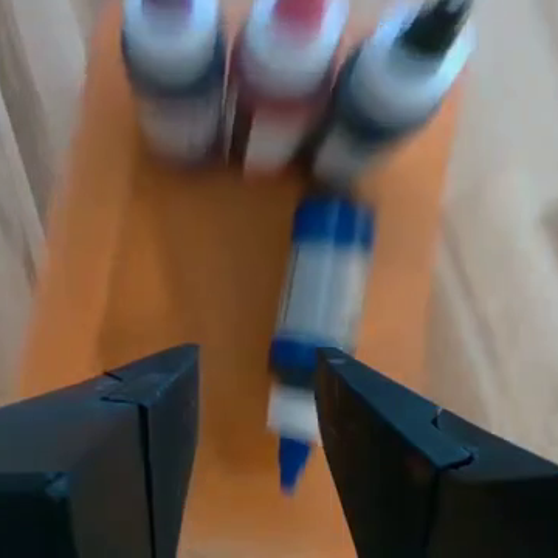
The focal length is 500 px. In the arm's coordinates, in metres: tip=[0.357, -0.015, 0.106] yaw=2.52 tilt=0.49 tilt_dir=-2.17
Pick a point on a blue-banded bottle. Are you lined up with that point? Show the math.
Blue-banded bottle: at (315, 334)
Spot straight below the gripper: (243, 355)
Gap right in the image ≈ 0.026 m
Gap up in the image ≈ 0.009 m
Image right, in the arm's axes = (cos(yaw), sin(yaw)) = (cos(2.52), sin(2.52)) = (-0.813, 0.582)
Image up, in the arm's axes = (-sin(yaw), cos(yaw)) = (-0.582, -0.813)
Move = gap right × image right + gap up × image up = 0.026 × (-0.813, 0.582) + 0.009 × (-0.582, -0.813) = (-0.026, 0.008) m
Target = tip + move = (0.357, -0.015) + (-0.026, 0.008) = (0.331, -0.007) m
Length of the move = √((-0.026)² + 0.008²) = 0.027 m
Lined up (within 0.02 m)? 0.027 ≥ 0.02, so no
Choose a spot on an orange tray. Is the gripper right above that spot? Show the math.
Orange tray: at (175, 279)
Spot straight below the gripper: (243, 355)
Gap right in the image ≈ -0.030 m
Gap up in the image ≈ 0.034 m
Image right, in the arm's axes = (cos(yaw), sin(yaw)) = (cos(2.52), sin(2.52)) = (-0.813, 0.582)
Image up, in the arm's axes = (-sin(yaw), cos(yaw)) = (-0.582, -0.813)
Move = gap right × image right + gap up × image up = -0.030 × (-0.813, 0.582) + 0.034 × (-0.582, -0.813) = (0.005, -0.045) m
Target = tip + move = (0.357, -0.015) + (0.005, -0.045) = (0.362, -0.060) m
Length of the move = √(0.005² + (-0.045)²) = 0.045 m
Lined up (within 0.02 m)? 0.045 ≥ 0.02, so no
